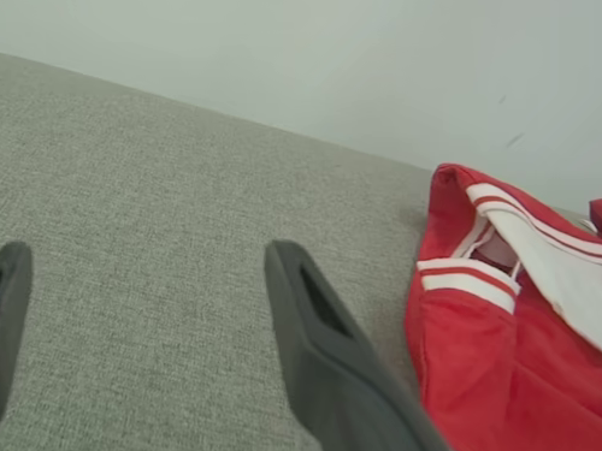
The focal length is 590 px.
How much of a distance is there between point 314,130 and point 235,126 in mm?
219

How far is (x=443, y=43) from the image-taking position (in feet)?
1.913

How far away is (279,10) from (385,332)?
384 millimetres

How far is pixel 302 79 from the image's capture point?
0.587m

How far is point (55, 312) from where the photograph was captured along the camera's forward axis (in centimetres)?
20.1

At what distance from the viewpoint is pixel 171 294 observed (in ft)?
0.755

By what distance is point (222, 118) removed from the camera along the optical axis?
41.0 cm

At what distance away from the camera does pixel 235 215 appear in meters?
0.292

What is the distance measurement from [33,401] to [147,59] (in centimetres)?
45.1

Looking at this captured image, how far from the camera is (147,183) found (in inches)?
11.42

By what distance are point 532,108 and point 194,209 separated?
0.442 metres

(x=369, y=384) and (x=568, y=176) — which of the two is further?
(x=568, y=176)

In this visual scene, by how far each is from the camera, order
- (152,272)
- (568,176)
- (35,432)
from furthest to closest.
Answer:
1. (568,176)
2. (152,272)
3. (35,432)

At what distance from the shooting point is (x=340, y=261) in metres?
0.290

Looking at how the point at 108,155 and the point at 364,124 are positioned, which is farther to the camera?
the point at 364,124

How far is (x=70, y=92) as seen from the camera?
1.207ft

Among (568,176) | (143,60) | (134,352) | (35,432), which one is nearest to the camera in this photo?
(35,432)

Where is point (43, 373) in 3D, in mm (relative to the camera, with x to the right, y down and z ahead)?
(-82, 49, 180)

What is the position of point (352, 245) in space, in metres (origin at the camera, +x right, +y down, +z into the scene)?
(0.023, 0.010, 0.305)

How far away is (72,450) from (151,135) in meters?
0.213

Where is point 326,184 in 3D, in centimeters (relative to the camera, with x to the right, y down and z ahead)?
(1.4, -2.4, 36.3)

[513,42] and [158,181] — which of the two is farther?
[513,42]

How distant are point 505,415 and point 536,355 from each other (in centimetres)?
5.0
